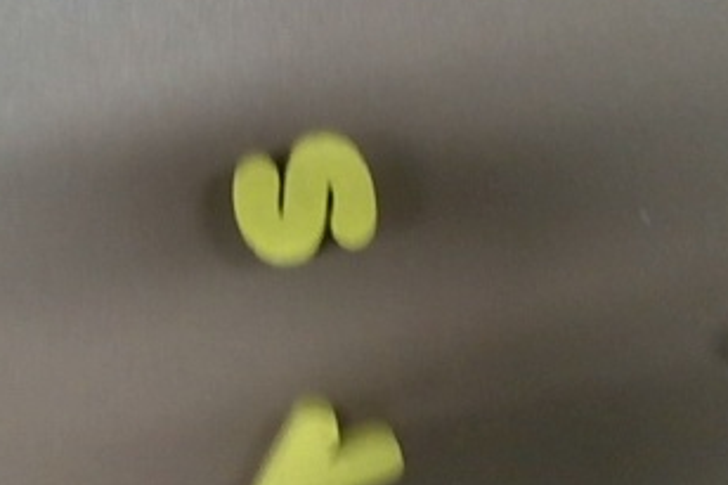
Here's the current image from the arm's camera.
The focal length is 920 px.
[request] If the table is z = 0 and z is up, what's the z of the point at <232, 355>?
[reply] Roughly 0 centimeters.
